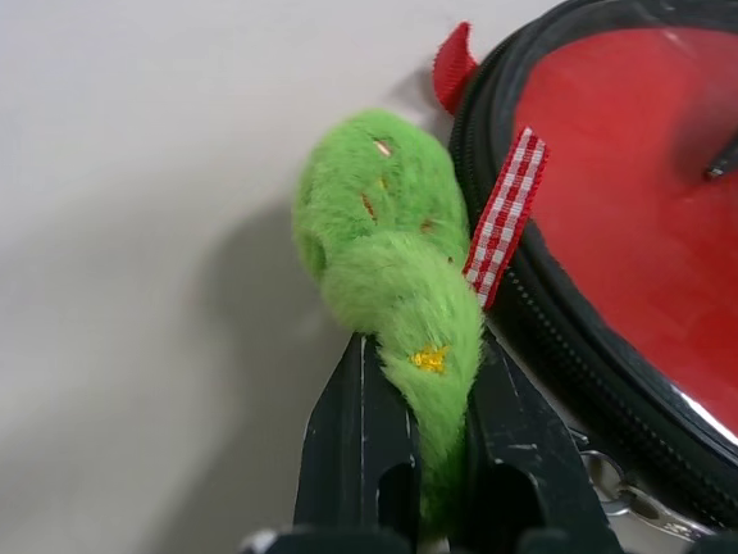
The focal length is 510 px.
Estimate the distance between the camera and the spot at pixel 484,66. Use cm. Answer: around 14.6 centimeters
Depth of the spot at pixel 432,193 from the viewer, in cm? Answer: around 9.6 centimeters
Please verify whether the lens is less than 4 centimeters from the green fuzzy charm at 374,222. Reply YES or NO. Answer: NO
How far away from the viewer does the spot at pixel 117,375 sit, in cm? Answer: around 10.5 centimeters
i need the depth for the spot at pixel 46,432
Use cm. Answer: around 9.8 centimeters
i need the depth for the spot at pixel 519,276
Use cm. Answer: around 10.5 centimeters
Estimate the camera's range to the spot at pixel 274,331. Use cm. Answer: around 11.0 centimeters
